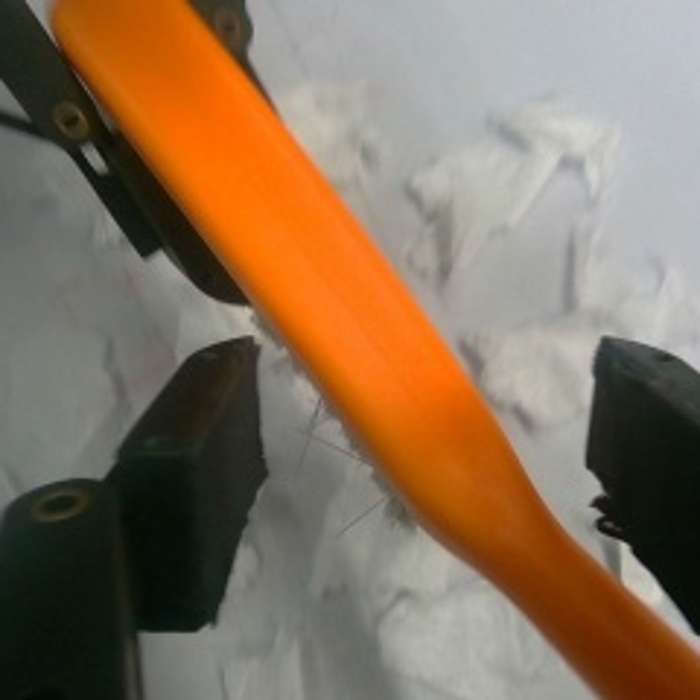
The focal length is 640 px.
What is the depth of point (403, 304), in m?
0.084
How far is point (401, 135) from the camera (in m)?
0.260
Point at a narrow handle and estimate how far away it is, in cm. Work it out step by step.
Location: (336, 293)
Edge pixels: (330, 405), (430, 325)
Size in pixels = sqrt((430 - 330)^2 + (405 - 325)^2) = 128 px
True size: about 1.7 cm
Distance from the camera = focal length * true size / size in pixels = 640 * 1.7 / 128 = 8.5 cm
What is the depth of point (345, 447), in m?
0.206
